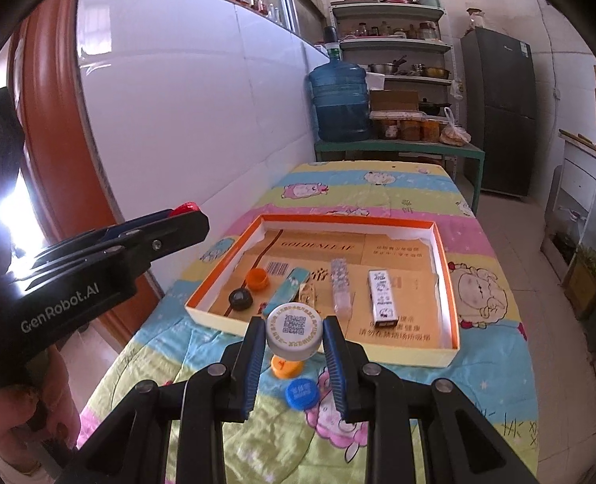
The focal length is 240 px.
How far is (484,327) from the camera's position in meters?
0.203

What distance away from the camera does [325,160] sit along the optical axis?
3.793ft

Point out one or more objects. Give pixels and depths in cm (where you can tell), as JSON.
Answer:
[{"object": "QR code", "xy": [294, 329], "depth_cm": 11.6}, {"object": "fridge", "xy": [499, 111]}, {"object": "water jug", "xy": [339, 99]}, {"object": "striped cartoon cloth", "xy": [491, 332], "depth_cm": 19.5}, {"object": "blue cap", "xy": [301, 393], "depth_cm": 18.0}, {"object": "clear tube", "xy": [340, 287]}]

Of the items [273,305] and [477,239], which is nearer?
[273,305]

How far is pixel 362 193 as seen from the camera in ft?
1.751

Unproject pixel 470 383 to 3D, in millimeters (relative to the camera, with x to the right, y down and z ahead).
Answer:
(167, 131, 158)

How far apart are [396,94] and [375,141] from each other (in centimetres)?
29.8

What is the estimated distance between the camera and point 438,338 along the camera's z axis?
8.23 inches

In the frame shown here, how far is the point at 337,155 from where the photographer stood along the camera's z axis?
1.167m

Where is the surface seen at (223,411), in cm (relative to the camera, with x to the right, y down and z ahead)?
(-2.3, 5.1, 5.8)

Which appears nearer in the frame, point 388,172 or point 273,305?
point 273,305

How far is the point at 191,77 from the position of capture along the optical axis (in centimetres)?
34.3

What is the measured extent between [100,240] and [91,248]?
2.21 inches

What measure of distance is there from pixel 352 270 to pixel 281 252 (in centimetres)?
11.6

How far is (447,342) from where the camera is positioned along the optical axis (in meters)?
0.193

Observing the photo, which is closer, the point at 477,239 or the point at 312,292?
the point at 312,292

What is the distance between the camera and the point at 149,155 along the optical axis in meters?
0.297

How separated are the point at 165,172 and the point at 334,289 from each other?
30.8cm
